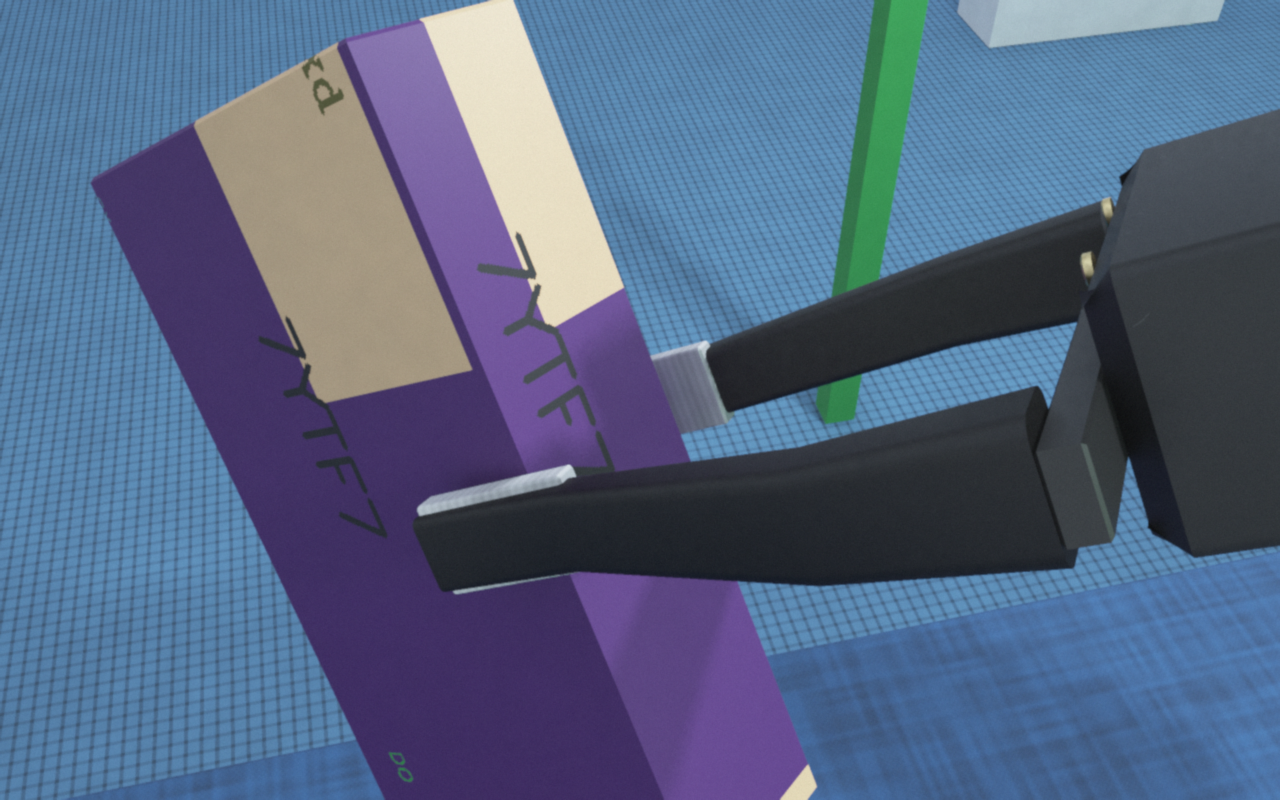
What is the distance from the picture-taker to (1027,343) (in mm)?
1872

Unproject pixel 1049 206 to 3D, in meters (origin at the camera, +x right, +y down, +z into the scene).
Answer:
(0.696, -0.329, 2.126)

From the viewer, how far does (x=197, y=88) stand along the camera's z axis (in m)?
2.39

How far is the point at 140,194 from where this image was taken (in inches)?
9.61

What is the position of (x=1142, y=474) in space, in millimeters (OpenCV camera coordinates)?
(65, 10, 162)

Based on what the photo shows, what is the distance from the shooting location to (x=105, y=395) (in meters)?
1.78

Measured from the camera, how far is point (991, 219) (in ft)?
6.88

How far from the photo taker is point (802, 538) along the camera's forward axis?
163 millimetres

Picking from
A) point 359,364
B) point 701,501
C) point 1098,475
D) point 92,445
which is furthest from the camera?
point 92,445

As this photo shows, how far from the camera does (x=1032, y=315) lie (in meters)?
0.24

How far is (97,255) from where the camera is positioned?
6.598 ft

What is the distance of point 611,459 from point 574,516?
0.106 ft

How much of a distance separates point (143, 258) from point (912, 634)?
346mm

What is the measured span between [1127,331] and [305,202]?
0.444 ft

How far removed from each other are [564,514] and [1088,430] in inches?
3.29

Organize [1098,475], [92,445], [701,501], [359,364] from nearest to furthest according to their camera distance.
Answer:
[1098,475] → [701,501] → [359,364] → [92,445]

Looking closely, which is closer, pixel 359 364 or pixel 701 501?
pixel 701 501

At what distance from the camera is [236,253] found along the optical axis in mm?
233

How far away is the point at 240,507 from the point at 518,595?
58.76 inches

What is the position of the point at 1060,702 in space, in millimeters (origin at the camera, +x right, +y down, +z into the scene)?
(161, 116, 478)

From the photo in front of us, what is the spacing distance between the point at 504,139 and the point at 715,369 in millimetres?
68

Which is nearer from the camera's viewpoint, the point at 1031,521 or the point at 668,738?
the point at 1031,521
